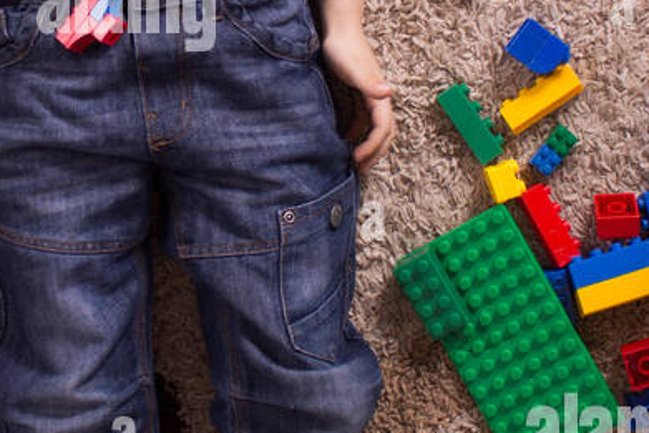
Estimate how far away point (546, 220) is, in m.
1.188
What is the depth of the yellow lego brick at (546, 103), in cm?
119.8
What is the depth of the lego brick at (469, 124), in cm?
119.1
